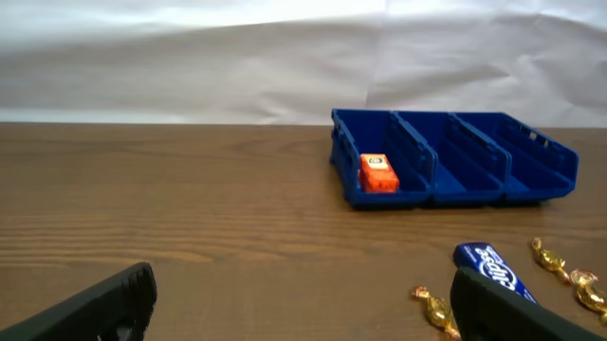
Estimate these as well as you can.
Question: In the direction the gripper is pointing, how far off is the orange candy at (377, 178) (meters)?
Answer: To be level with the orange candy at (377, 178), the gripper must still advance 0.280 meters.

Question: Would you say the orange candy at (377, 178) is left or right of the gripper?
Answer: From the hand's current position, the orange candy at (377, 178) is to the right.

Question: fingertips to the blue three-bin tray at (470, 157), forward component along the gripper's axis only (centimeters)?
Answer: The along-axis distance from the fingertips to the blue three-bin tray at (470, 157) works out to 35.1 centimeters.

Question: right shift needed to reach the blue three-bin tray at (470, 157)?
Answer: Yep.

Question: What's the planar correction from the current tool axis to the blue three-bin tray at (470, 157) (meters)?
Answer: The alignment correction needed for the blue three-bin tray at (470, 157) in the gripper frame is 0.230 meters to the right and 0.107 meters down.

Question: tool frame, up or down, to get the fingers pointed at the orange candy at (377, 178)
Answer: For pointing at the orange candy at (377, 178), the required vertical shift in the end effector's frame is down.

